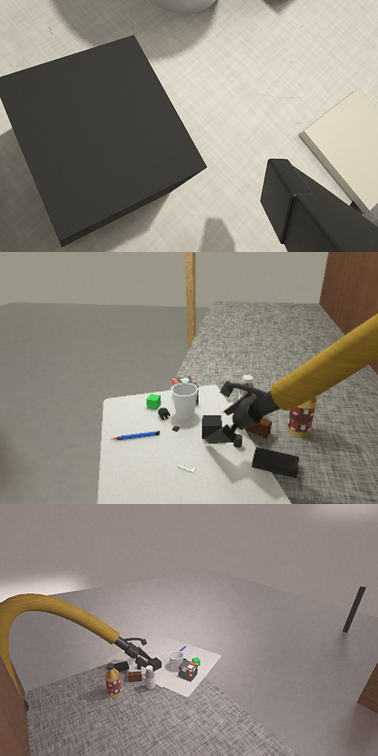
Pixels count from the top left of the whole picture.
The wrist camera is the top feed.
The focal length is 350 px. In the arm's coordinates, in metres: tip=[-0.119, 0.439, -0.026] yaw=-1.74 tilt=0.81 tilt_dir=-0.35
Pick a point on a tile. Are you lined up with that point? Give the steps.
Tile: pixel (349, 146)
Going straight down, the gripper lands at: (106, 189)
Gap right in the image: about 0.123 m
Gap up in the image: about 0.029 m
Image right, in the arm's axes = (cos(yaw), sin(yaw)) = (cos(-1.74), sin(-1.74)) = (-0.168, -0.986)
Image up, in the arm's axes = (-sin(yaw), cos(yaw)) = (0.986, -0.168)
Move = gap right * image right + gap up * image up = 0.123 * (-0.168, -0.986) + 0.029 * (0.986, -0.168) = (0.008, -0.126) m
New position = tip + move = (-0.119, 0.439) + (0.008, -0.126) = (-0.111, 0.313) m
Distance to move = sqrt(0.008^2 + (-0.126)^2) = 0.126 m
Lined up (within 0.02 m)? 0.126 >= 0.02, so no
